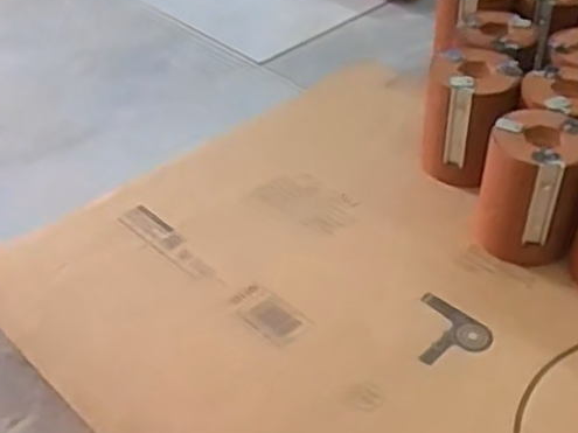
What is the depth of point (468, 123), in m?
0.670
